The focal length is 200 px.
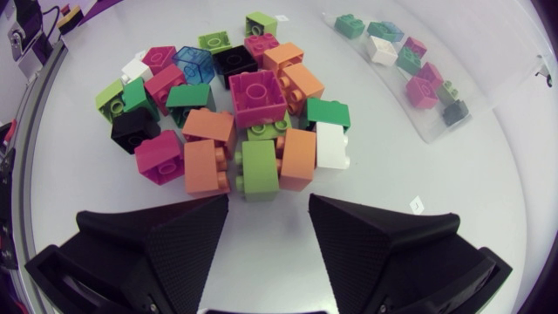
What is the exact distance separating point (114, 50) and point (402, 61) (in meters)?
0.38

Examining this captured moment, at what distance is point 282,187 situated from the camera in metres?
0.13

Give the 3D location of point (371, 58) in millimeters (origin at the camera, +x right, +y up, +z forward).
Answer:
(120, 107, 198)

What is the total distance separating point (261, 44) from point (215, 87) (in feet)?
0.20

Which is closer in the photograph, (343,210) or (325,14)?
(343,210)

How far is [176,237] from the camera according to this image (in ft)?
0.18

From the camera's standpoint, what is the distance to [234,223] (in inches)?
4.97

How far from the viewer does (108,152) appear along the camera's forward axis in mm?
137

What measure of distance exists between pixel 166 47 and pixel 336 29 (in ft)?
0.71

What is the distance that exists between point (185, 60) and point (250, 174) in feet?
0.38

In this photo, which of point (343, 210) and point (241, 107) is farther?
point (241, 107)

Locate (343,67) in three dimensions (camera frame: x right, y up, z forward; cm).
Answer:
(8.1, 9.0, 20.1)

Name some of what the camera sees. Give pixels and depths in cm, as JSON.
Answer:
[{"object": "magenta brick", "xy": [257, 96], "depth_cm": 13.0}, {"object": "white brick", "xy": [331, 143], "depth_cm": 12.2}, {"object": "green brick", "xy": [260, 170], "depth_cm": 11.1}]

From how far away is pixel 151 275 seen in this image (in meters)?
0.04

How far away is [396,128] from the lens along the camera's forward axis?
0.564ft

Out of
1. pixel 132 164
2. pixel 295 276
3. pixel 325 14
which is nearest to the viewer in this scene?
pixel 295 276

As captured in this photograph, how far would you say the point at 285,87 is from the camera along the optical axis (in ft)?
0.49

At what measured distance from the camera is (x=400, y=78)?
0.558 ft
